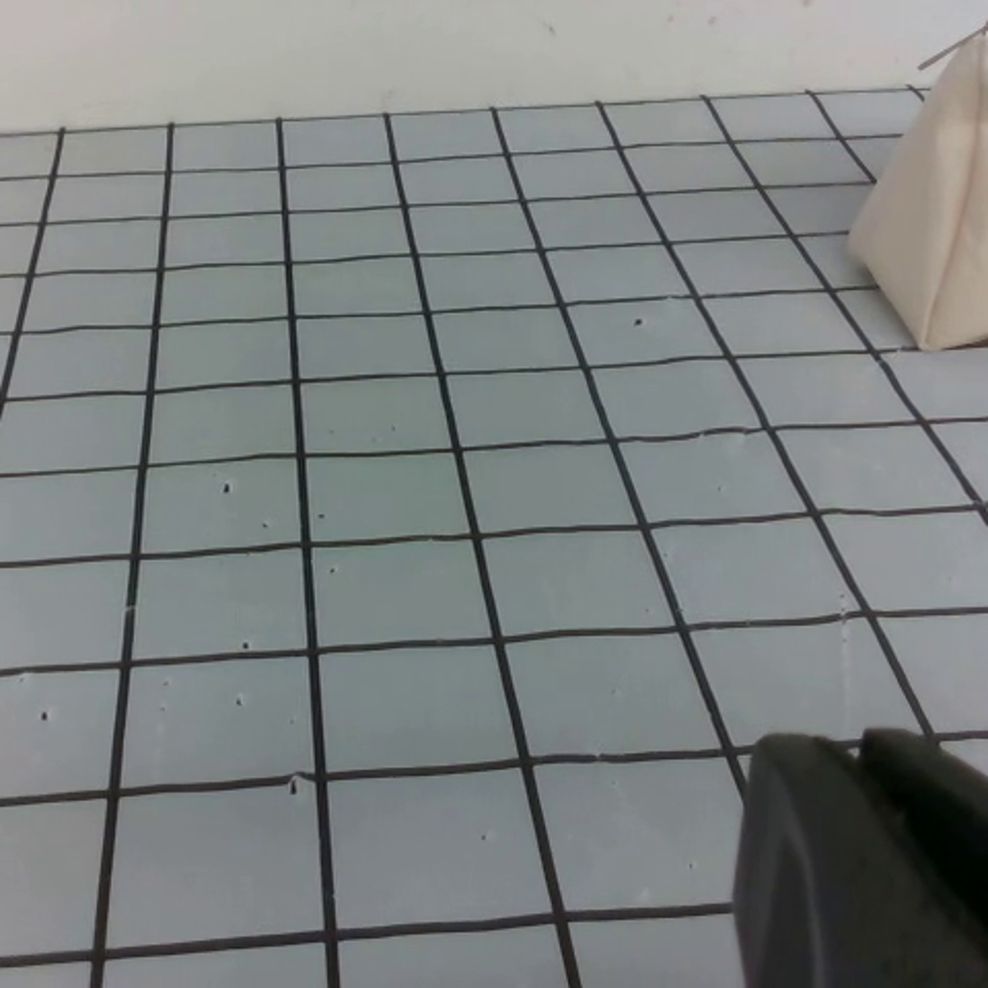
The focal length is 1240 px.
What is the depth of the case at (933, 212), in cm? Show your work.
True span ≈ 10.6 cm
Endpoints: (933, 87), (933, 348)
Span in pixels = 348 - 87 = 261 px
Distance = focal length * true span / span in pixels = 1240 * 10.6 / 261 = 50.4 cm
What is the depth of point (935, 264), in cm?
51.9
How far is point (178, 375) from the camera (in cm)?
52.5
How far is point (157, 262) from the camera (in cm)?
59.6
